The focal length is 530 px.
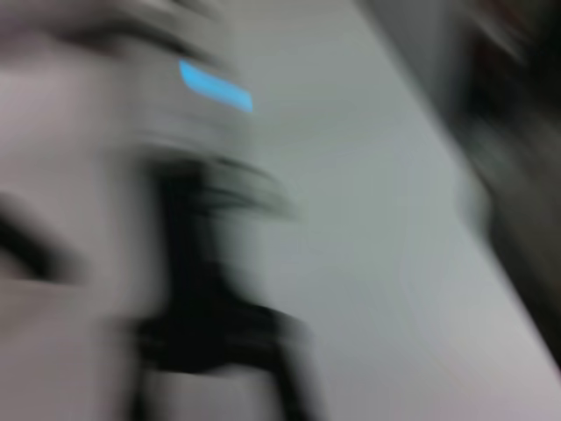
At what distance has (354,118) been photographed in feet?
1.646

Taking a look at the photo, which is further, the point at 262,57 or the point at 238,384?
the point at 262,57

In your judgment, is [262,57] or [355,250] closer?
[355,250]

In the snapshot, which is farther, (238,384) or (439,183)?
(439,183)

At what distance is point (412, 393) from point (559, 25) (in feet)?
3.969

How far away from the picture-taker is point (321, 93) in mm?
524

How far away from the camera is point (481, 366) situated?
1.196ft

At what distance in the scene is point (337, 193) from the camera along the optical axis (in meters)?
0.456

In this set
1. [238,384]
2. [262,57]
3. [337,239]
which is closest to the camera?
[238,384]

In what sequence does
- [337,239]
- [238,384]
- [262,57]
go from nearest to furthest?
[238,384]
[337,239]
[262,57]

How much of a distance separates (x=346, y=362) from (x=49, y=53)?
0.460 m

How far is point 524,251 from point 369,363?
4.287 ft

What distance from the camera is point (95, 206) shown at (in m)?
0.469

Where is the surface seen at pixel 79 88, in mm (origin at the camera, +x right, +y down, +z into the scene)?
(-202, -130, 555)

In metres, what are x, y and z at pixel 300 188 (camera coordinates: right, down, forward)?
(0.022, -0.023, 0.463)

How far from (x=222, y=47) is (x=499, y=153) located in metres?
1.310

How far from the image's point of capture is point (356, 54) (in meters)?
0.550

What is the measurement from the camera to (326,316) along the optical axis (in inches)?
15.50

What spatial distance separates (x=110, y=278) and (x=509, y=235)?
1.379 metres

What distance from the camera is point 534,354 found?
1.203 feet

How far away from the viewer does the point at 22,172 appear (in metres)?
0.497

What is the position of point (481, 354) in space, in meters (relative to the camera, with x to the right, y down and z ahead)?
(0.141, 0.096, 0.369)

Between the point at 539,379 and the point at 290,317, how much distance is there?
17.1 cm
